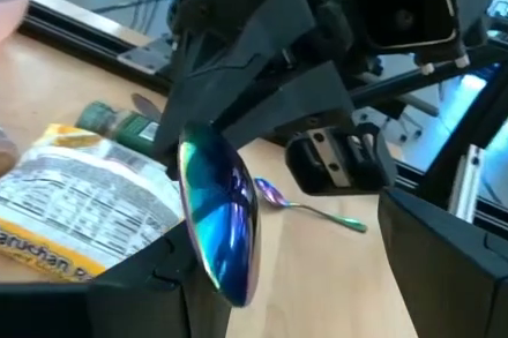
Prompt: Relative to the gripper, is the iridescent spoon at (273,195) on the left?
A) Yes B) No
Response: A

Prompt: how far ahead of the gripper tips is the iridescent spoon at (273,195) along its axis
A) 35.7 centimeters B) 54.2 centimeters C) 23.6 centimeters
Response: C

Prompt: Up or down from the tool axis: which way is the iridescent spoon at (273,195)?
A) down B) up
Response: A

